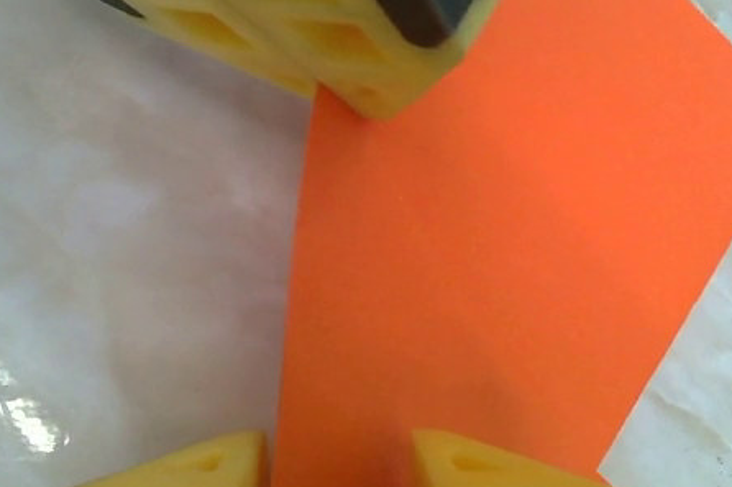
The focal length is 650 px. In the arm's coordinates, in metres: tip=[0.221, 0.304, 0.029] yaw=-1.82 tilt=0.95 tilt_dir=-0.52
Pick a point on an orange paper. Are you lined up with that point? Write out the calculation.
Orange paper: pixel (534, 210)
Spot straight below the gripper: (307, 468)
Gap right in the picture ≈ 0.049 m
Gap up in the picture ≈ 0.054 m
Picture right, in the arm's axes = (cos(yaw), sin(yaw)) = (cos(-1.82), sin(-1.82)) = (-0.247, -0.969)
Picture up, in the arm's axes = (-sin(yaw), cos(yaw)) = (0.969, -0.247)
Move = gap right × picture right + gap up × picture up = 0.049 × (-0.247, -0.969) + 0.054 × (0.969, -0.247) = (0.040, -0.061) m
New position = tip + move = (0.221, 0.304) + (0.040, -0.061) = (0.261, 0.243) m
Length of the move = √(0.040² + (-0.061)²) = 0.073 m
Lined up (within 0.02 m)? 0.073 ≥ 0.02, so no
